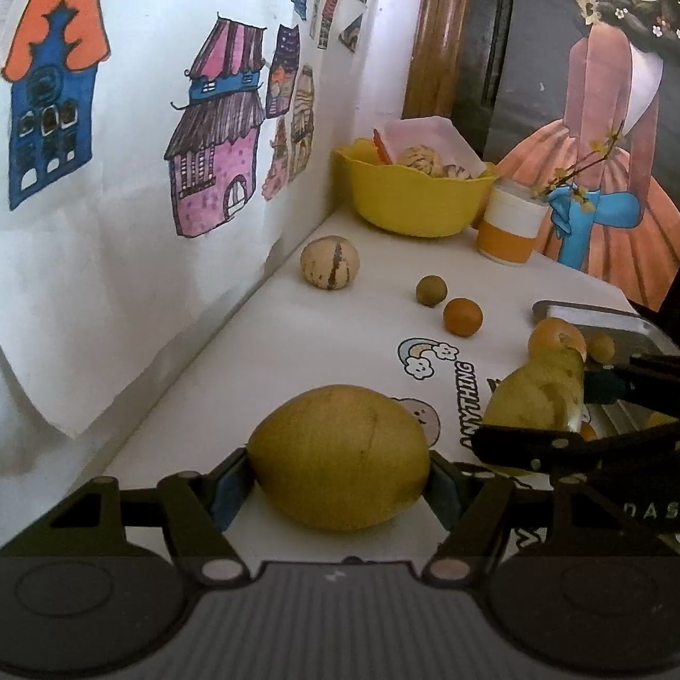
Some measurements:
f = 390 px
<question>In a depth map coloured red for near and blue for far, would the large pale melon-like fruit seen at [339, 459] be redder than the small yellow fruit seen at [432, 291]?</question>
<answer>Yes</answer>
<question>If the camera fired its flash, would the small yellow fruit seen at [432, 291] catch less of that light than the large pale melon-like fruit seen at [339, 459]?</question>
<answer>Yes</answer>
